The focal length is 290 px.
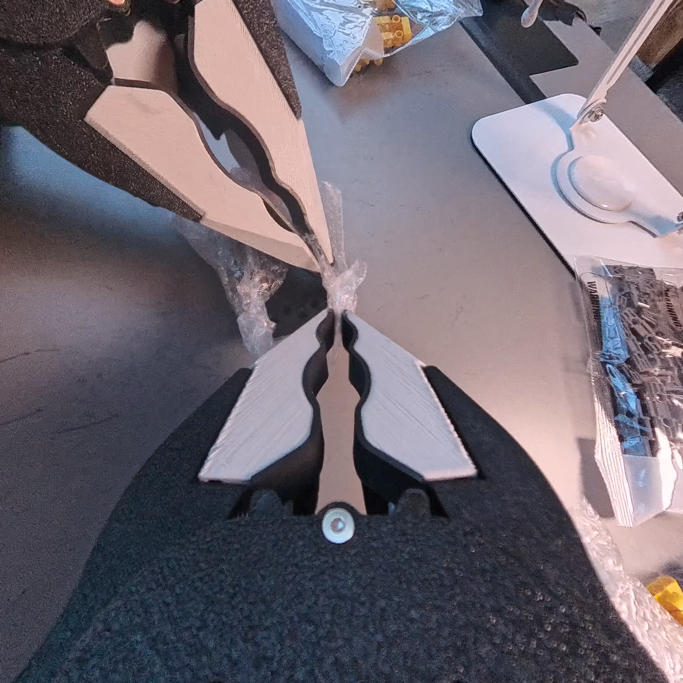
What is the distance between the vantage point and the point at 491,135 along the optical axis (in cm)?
27.7

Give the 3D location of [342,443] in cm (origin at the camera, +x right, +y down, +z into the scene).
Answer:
(0.1, 6.4, 18.0)

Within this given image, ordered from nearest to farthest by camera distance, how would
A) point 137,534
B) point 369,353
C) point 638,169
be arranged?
point 137,534 → point 369,353 → point 638,169

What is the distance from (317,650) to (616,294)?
0.300m

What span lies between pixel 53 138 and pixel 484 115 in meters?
0.351

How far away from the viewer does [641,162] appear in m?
0.289

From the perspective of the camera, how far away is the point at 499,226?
0.817ft

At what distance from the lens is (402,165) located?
0.843 feet

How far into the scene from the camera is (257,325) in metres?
0.155

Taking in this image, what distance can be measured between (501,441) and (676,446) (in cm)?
21.3

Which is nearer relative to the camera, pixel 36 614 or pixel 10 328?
pixel 36 614

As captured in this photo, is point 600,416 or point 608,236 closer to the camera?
point 600,416

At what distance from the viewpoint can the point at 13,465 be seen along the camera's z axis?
156mm

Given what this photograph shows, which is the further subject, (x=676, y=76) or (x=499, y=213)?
(x=676, y=76)

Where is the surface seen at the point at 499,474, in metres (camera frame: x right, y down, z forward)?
(0.035, 0.030, 0.064)

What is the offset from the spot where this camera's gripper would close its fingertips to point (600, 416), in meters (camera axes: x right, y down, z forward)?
(0.179, 0.066, 0.045)

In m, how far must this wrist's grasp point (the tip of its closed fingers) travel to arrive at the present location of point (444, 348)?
0.095

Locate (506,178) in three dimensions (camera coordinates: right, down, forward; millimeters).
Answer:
(150, -149, 262)

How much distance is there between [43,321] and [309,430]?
0.211m

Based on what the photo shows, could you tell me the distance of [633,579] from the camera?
5.85 inches

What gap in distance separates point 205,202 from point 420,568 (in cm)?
13.1

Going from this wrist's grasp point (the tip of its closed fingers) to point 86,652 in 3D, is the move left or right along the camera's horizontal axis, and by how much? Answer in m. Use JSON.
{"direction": "left", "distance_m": 0.034}

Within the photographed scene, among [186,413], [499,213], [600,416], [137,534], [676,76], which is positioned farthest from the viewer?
[676,76]

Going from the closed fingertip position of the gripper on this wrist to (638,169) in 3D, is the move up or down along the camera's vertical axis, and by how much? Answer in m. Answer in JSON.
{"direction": "up", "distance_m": 0.157}

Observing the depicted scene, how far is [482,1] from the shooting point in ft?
1.158

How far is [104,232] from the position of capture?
20.3cm

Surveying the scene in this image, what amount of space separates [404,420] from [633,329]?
24.8 centimetres
